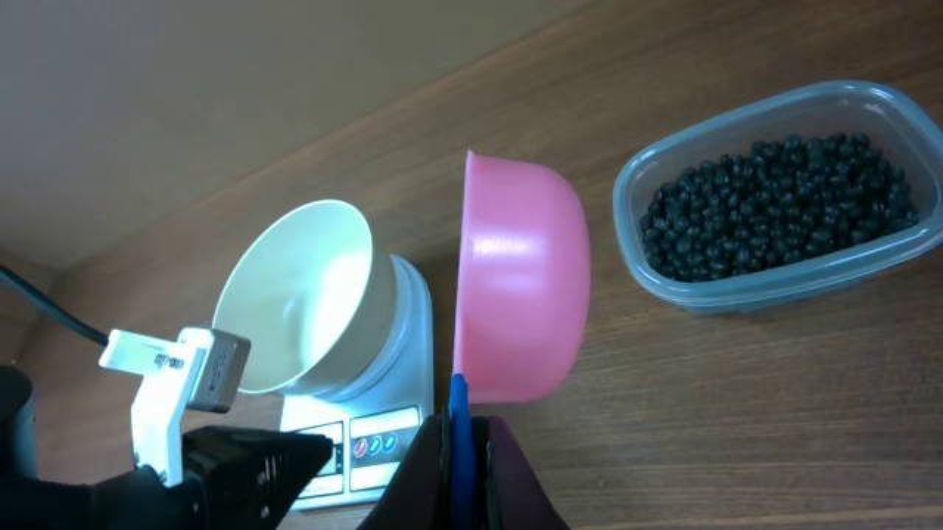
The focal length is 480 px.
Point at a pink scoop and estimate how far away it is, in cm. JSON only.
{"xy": [522, 308], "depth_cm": 10.2}
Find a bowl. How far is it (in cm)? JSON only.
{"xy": [822, 109], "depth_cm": 28.0}
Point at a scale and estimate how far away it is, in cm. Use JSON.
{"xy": [372, 412], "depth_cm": 38.0}
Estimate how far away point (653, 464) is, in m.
0.29
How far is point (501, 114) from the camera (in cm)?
51.0
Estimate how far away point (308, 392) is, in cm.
35.4
